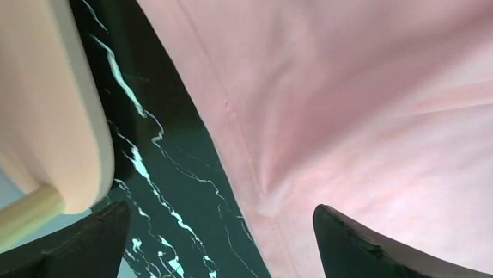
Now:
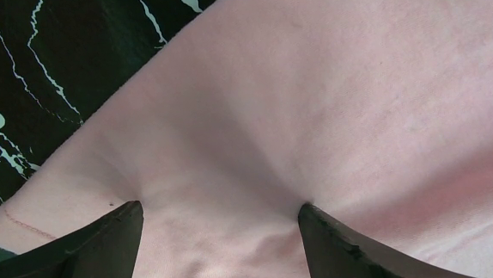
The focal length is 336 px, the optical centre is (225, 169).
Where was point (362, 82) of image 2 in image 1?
out of view
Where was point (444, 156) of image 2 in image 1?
out of view
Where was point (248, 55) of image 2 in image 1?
out of view
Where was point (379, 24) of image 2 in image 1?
out of view
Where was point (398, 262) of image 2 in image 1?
on the gripper
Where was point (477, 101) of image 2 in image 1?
out of view
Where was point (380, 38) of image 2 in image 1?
out of view
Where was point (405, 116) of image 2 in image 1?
out of view
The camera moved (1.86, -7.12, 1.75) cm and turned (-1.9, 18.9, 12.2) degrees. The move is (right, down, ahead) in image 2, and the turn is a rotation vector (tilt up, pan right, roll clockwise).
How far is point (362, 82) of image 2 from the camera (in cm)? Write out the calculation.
Match in image 1: out of view, so can't triangulate
Estimated depth ≈ 11.7 cm
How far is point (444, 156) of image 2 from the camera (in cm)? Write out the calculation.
Match in image 1: out of view, so can't triangulate
Estimated depth ≈ 12.9 cm
